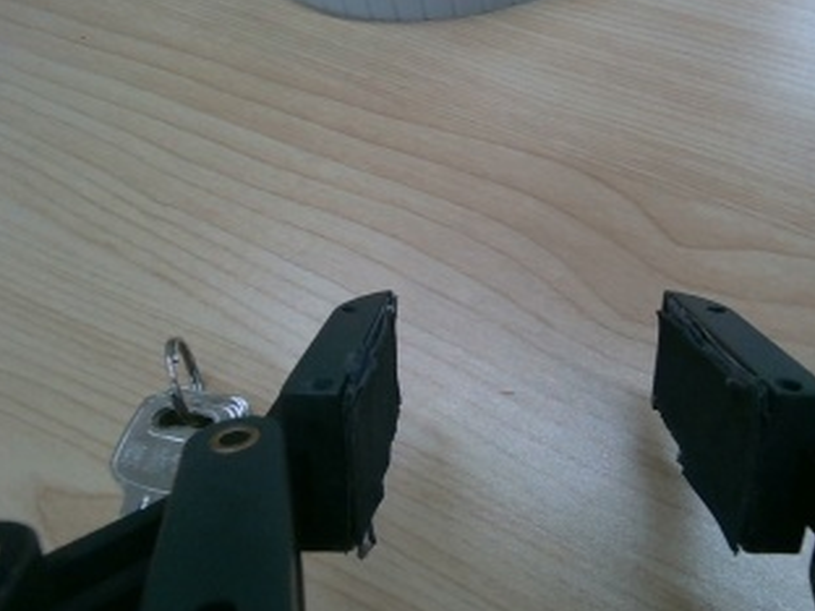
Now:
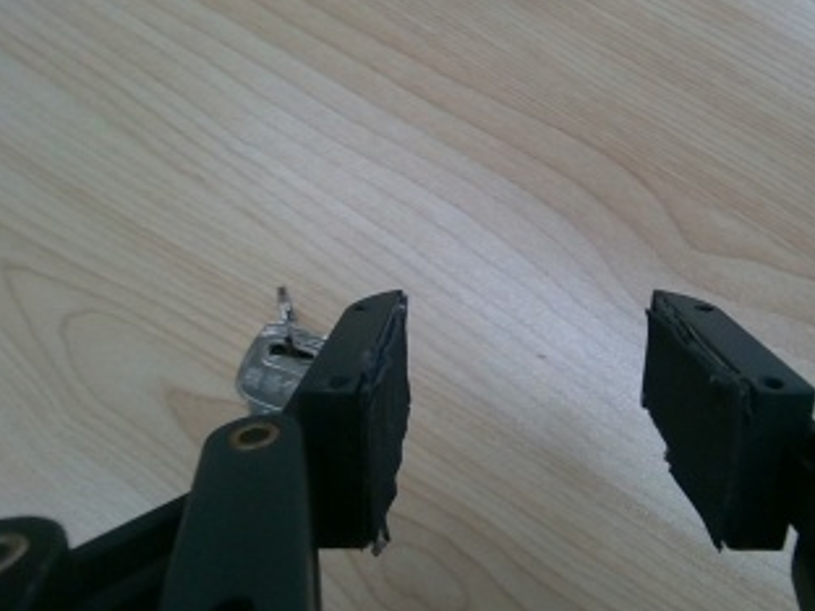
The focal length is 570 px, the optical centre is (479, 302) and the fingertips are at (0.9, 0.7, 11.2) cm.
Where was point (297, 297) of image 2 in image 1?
[205, 358]
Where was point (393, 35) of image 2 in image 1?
[323, 85]
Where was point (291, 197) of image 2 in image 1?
[209, 251]
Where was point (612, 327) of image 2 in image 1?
[590, 346]
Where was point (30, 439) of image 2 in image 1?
out of view
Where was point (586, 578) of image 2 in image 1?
out of view
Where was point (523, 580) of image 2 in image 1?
out of view
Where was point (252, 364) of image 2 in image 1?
[133, 437]
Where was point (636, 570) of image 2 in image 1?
out of view
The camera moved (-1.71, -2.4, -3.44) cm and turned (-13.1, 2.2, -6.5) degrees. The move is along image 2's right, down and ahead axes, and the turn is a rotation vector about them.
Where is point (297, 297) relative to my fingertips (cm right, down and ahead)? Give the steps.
In image 1: (205, 358)
Lens distortion: small
Corrected for the turn = (205, 358) rotated by (13.1, -2.2, 6.5) degrees = (177, 193)
Disparity in x = 177 - 297 = -120 px
Pixels from centre = 177 - 479 = -302 px
Depth = (focal length * move right - pixels from centre * move ahead) / disparity = (570 * (-1.71) - (-302) * (-3.44)) / (-120) = (-974.7 - 1038.88) / (-120) = -2013.58 / (-120) = 16.8 cm
Right of the camera = (x - centre x) * depth / focal length = (297 - 479) * 16.8 / 570 = -5.4 cm
Down from the camera = (y - centre y) * depth / focal length = (297 - 302) * 16.8 / 570 = -0.1 cm
Offset = (right, down, depth) - fingertips = (-5.4, -0.1, 16.8) - (0.9, 0.7, 11.2) = (-6.3, -0.8, 5.6) cm
Between the fingers? no
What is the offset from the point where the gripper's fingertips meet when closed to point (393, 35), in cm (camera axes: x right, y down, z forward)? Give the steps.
In image 1: (323, 85)
Lens distortion: small
Corrected for the turn = (323, 85) rotated by (13.1, -2.2, 6.5) degrees = (314, -106)
Disparity in y = -106 - 35 = -141 px
Pixels from centre = -106 - 302 = -408 px
Depth = (focal length * move down - pixels from centre * move ahead) / disparity = (570 * (-2.4) - (-408) * (-3.44)) / (-141) = (-1368 - 1403.52) / (-141) = -2771.52 / (-141) = 19.7 cm
Right of the camera = (x - centre x) * depth / focal length = (393 - 479) * 19.7 / 570 = -3.0 cm
Down from the camera = (y - centre y) * depth / focal length = (35 - 302) * 19.7 / 570 = -9.2 cm
Offset = (right, down, depth) - fingertips = (-3.0, -9.2, 19.7) - (0.9, 0.7, 11.2) = (-3.9, -9.9, 8.5) cm
Between the fingers? no
